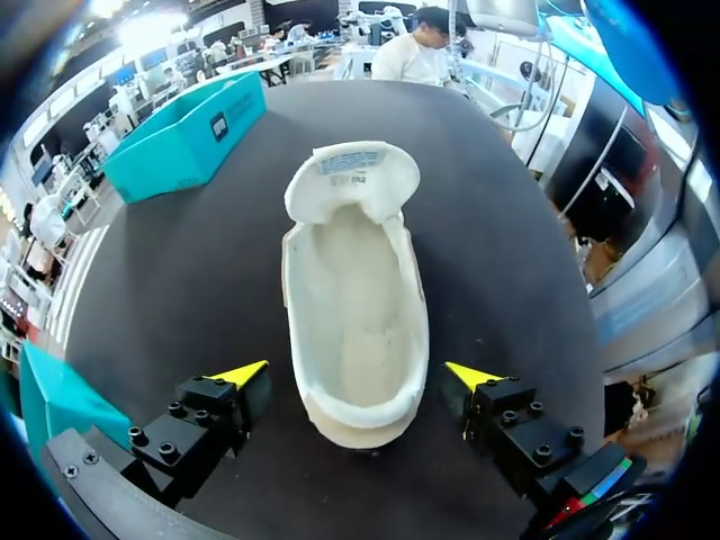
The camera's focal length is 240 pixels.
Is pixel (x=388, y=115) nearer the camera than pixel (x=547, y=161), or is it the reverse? Pixel (x=388, y=115).
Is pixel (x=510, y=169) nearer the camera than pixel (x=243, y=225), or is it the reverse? Pixel (x=243, y=225).
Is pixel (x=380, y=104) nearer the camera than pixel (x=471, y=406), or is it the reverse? Pixel (x=471, y=406).
